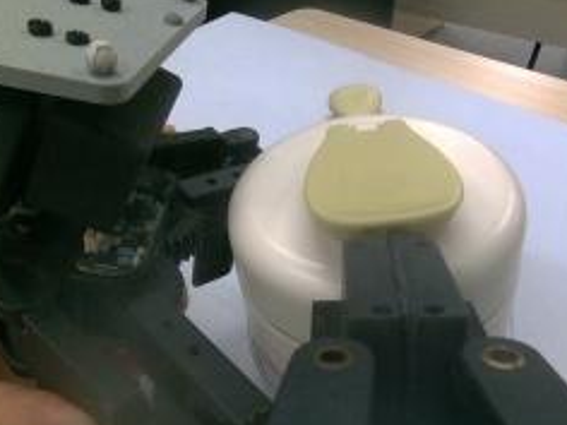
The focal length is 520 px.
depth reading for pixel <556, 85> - 43.0cm
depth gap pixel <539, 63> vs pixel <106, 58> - 159.6cm
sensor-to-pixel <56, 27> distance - 11.0cm
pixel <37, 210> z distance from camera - 13.3cm
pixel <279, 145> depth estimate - 14.6cm
